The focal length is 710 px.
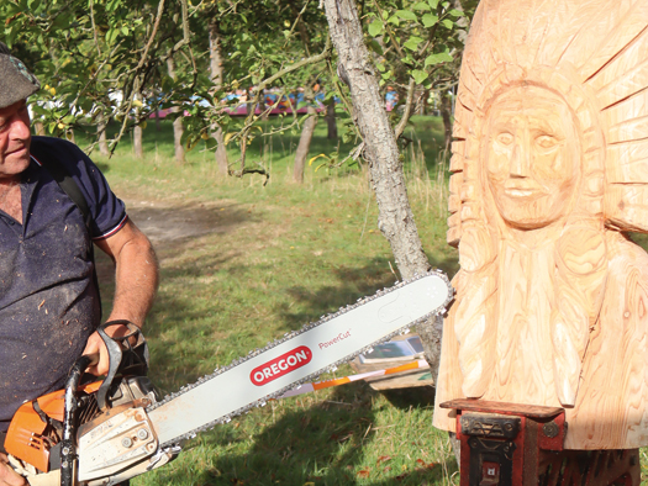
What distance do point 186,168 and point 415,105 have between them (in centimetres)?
1184

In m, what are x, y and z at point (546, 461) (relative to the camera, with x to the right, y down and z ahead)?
(0.58, 0.58, 1.88)

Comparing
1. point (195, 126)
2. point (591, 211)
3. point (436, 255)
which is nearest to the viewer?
point (591, 211)

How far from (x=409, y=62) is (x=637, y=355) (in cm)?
167

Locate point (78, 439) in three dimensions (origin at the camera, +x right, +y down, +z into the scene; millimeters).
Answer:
(-730, 584, 2095)

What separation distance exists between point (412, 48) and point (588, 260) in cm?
144

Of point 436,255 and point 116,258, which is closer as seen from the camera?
point 116,258

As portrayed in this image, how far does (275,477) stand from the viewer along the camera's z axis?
3.83m

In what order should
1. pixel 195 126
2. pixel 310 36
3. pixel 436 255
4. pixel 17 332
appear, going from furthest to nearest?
1. pixel 436 255
2. pixel 310 36
3. pixel 195 126
4. pixel 17 332

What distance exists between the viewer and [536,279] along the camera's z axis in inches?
79.0

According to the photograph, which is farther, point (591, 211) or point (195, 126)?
point (195, 126)

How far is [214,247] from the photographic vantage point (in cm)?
886

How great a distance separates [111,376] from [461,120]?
1.32 metres

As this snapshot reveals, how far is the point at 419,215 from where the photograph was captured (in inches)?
357

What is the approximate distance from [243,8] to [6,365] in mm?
2891

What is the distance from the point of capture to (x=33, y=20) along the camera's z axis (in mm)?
3588

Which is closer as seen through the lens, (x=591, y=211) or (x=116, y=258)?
(x=591, y=211)

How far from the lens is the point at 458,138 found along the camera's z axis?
2163mm

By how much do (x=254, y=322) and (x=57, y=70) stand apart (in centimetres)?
301

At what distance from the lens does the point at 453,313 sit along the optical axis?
6.95 ft

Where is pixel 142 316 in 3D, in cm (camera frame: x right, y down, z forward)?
(-64, 26, 249)

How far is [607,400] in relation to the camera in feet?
6.26

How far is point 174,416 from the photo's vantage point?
2.21m
